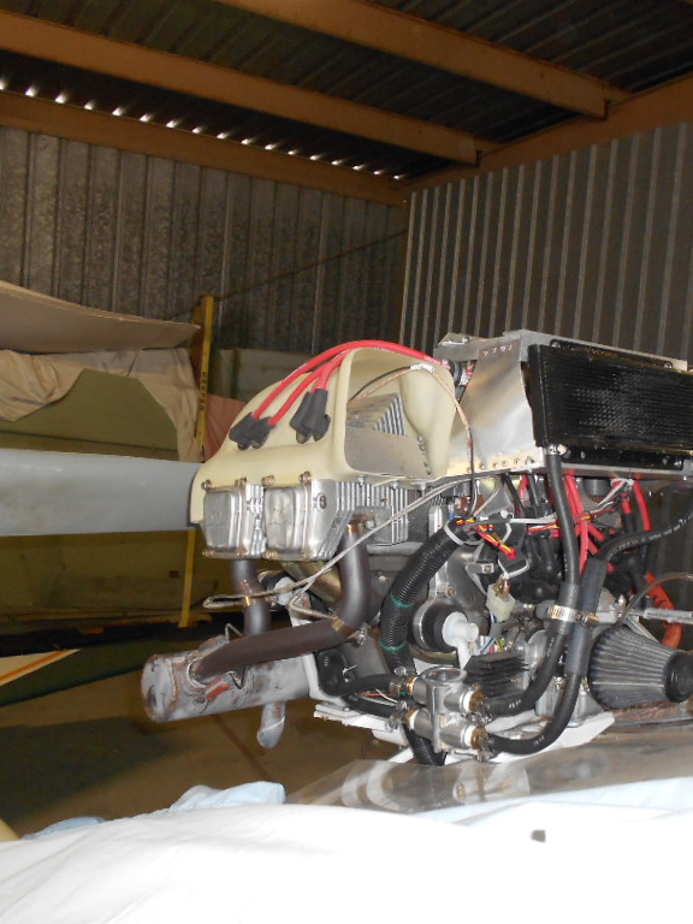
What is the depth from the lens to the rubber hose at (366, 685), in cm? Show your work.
Opposite edges: (329, 693), (396, 694)
True span across the line of sight ≈ 6.8 cm
Span in pixels = √((396 - 329)² + (694 - 693)²) = 67 px
Focal length ≈ 920 px
Depth = focal length × true span / span in pixels = 920 × 6.8 / 67 = 93.4 cm
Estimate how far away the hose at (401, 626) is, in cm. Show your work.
Opposite edges: (443, 526), (419, 763)
True span across the line of sight ≈ 24.6 cm
Span in pixels = √((443 - 419)² + (763 - 526)²) = 238 px
Depth = focal length × true span / span in pixels = 920 × 24.6 / 238 = 95.1 cm
